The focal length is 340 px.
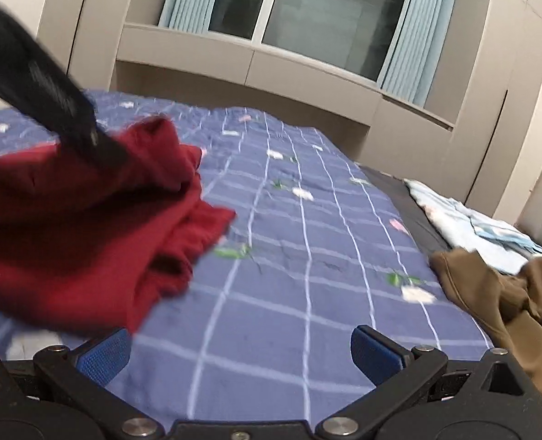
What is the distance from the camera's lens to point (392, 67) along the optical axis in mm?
2004

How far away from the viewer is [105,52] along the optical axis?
1.506 meters

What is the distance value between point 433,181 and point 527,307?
1583 mm

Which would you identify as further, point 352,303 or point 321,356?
point 352,303

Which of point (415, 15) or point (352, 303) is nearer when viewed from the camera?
point (352, 303)

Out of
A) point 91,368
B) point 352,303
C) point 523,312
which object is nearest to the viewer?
point 91,368

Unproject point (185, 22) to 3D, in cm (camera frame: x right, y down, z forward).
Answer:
(-50.7, -125.4, 184.5)

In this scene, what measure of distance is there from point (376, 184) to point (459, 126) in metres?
1.074

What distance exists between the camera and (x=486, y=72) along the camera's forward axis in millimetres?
1574

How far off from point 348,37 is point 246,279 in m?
2.495

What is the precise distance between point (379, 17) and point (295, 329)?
2691 millimetres

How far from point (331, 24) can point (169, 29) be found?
126.9 centimetres

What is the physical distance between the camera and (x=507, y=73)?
1561 millimetres

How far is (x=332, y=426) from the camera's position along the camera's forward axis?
55mm

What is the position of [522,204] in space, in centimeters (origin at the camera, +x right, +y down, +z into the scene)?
(154.6, -12.6, 168.2)

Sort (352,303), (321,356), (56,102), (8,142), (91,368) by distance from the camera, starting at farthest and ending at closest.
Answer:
(8,142) > (352,303) > (321,356) > (56,102) > (91,368)

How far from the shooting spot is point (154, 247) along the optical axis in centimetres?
23.6

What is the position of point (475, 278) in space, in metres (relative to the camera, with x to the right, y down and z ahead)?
(0.268, 0.070, 0.383)

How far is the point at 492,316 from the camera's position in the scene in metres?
0.334

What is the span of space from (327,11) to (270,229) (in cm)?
237.8

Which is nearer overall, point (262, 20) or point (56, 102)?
point (56, 102)

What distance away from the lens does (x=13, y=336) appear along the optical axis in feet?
0.533

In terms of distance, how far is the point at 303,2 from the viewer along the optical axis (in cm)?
211.3
